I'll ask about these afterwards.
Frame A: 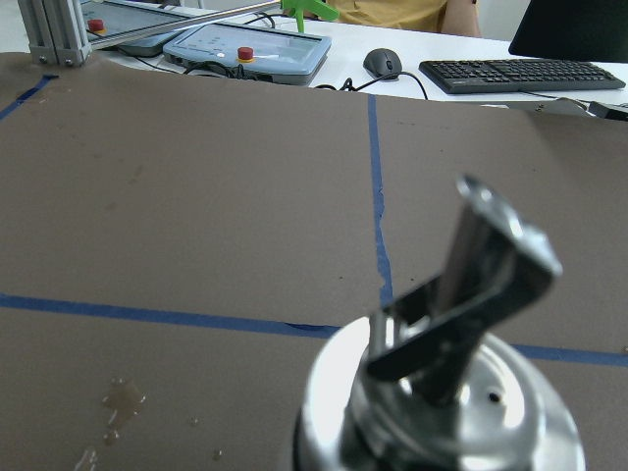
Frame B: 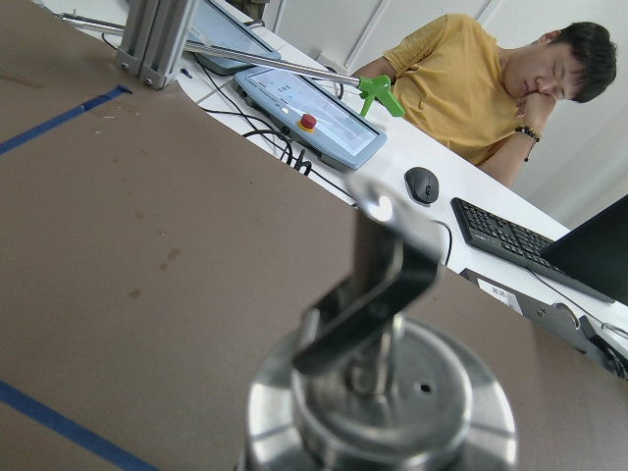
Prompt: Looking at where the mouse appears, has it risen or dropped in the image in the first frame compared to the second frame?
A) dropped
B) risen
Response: B

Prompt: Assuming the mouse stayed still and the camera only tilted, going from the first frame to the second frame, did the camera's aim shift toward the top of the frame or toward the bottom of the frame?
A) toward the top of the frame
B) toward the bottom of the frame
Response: A

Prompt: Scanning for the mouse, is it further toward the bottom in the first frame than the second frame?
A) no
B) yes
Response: A

